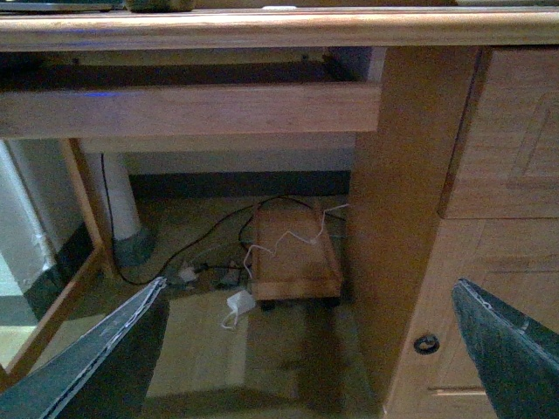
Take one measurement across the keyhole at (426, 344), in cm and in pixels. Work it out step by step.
Real span: about 4.1 cm
Endpoints: (415, 350), (438, 339)
Span in the image = sqrt((438 - 415)^2 + (350 - 339)^2) = 25 px
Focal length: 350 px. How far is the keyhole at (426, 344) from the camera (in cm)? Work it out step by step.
Distance = focal length * real span / span in the image = 350 * 4.1 / 25 = 57.4 cm
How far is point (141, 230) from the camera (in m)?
1.15
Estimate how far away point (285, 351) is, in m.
0.86
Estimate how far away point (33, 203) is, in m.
0.90
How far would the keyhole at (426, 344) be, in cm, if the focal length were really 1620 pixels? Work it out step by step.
Distance = focal length * real span / span in the image = 1620 * 4.1 / 25 = 265.7 cm
